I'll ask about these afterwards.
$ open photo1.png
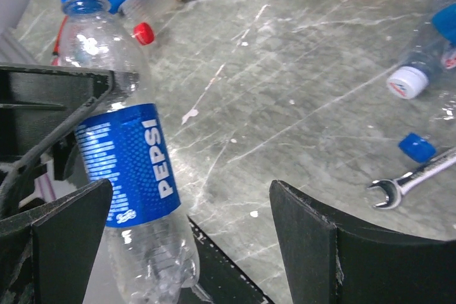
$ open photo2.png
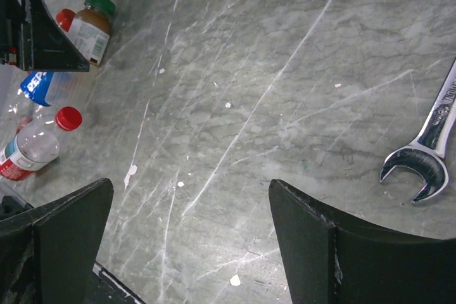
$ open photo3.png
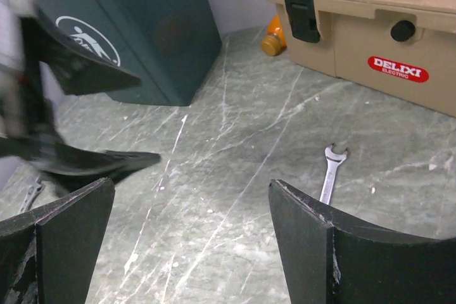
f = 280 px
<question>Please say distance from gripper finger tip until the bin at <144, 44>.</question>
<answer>Something like 386 mm.</answer>
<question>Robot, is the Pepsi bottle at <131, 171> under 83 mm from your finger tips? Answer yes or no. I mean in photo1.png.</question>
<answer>yes</answer>
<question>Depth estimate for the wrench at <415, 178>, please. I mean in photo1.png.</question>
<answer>Close to 302 mm.</answer>
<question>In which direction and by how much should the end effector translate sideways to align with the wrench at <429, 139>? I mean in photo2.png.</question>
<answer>Roughly 150 mm right for the wrench at <429, 139>.</answer>
